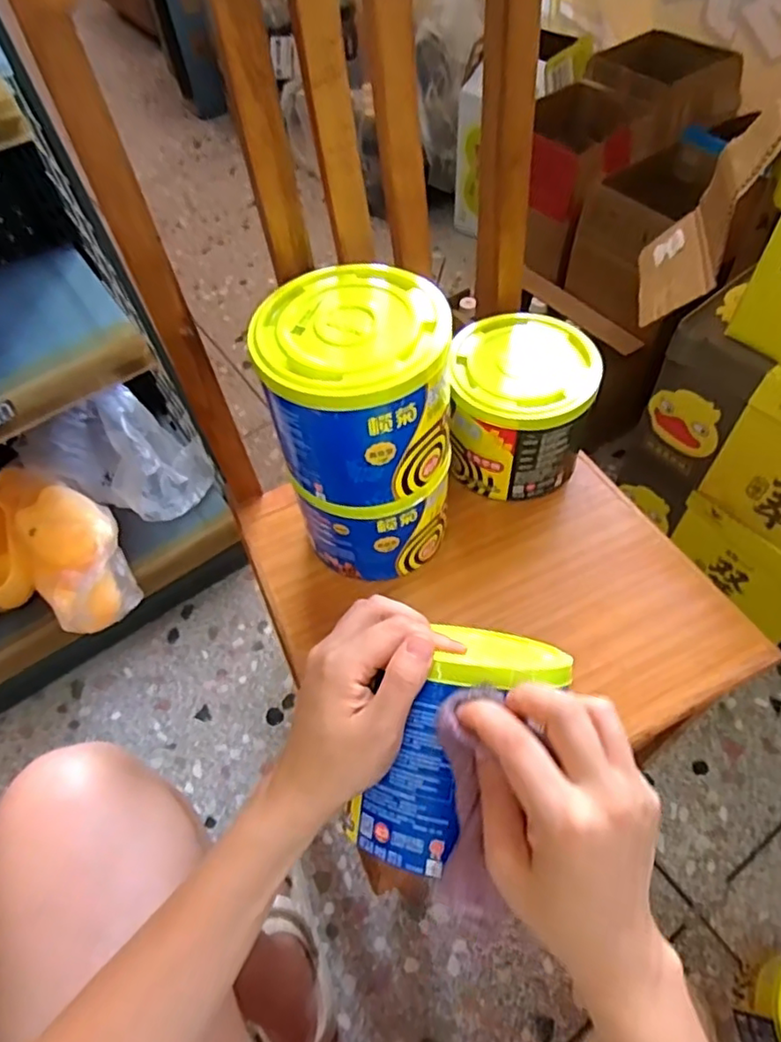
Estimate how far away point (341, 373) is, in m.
0.398
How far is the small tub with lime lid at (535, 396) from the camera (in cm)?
59.2
